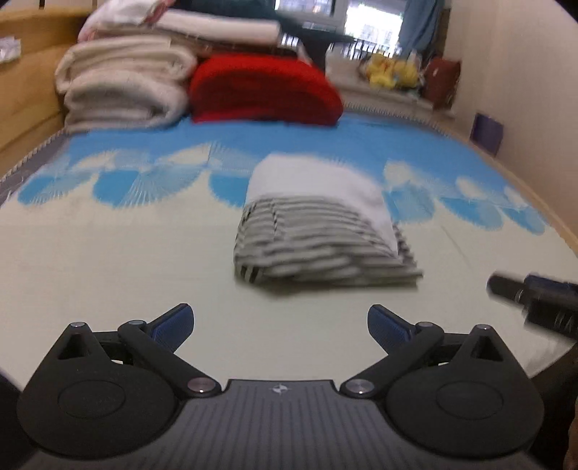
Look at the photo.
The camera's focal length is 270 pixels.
Q: What's the camera's distance to the point at (330, 76)? [centimetres] Leave out the unit.
A: 129.6
Q: What's the camera's distance to the point at (347, 271)? [centimetres] Leave out the unit.
A: 36.2
Q: What's the camera's distance to the point at (290, 132)? [centimetres] Leave out the unit.
A: 87.5
Q: What's the camera's distance to the point at (353, 26)? [centimetres] Leave out the unit.
A: 165.1
Q: What's the camera's distance to the point at (177, 102)? [centimetres] Leave out the unit.
A: 80.7
Q: What's the camera's distance to the point at (172, 98)? [centimetres] Leave out the unit.
A: 78.6
Q: Give the depth of the point at (122, 253) relative to the camera. [centimetres] Leave out the unit.
A: 38.1
